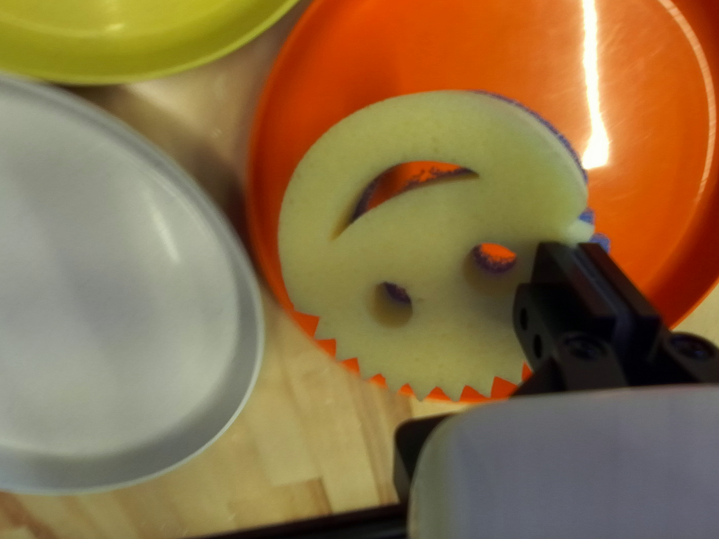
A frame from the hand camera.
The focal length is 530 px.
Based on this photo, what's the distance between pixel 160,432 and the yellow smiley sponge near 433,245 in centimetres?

roughly 25.1 cm

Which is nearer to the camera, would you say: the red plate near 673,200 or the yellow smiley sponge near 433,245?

the yellow smiley sponge

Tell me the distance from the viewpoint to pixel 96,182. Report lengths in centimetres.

roughly 25.3 cm

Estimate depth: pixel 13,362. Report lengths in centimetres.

roughly 29.9 cm

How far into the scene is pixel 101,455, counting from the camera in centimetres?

roughly 33.4 cm

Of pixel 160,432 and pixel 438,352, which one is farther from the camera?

pixel 160,432

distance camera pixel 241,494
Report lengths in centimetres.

roughly 36.8 cm

